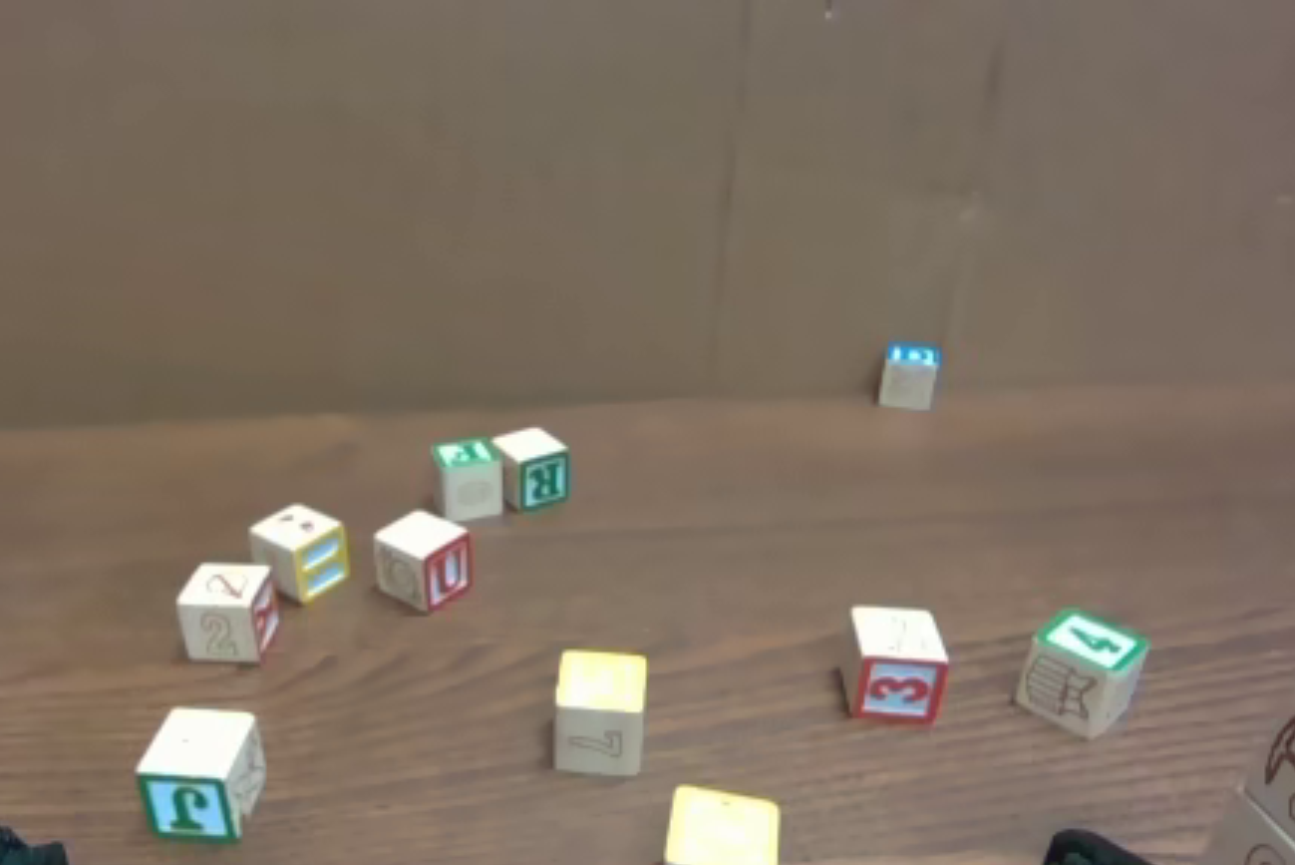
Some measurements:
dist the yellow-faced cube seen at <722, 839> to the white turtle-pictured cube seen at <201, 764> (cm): 16
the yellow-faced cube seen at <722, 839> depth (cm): 27
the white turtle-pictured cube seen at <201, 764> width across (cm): 4
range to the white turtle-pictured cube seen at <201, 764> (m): 0.30
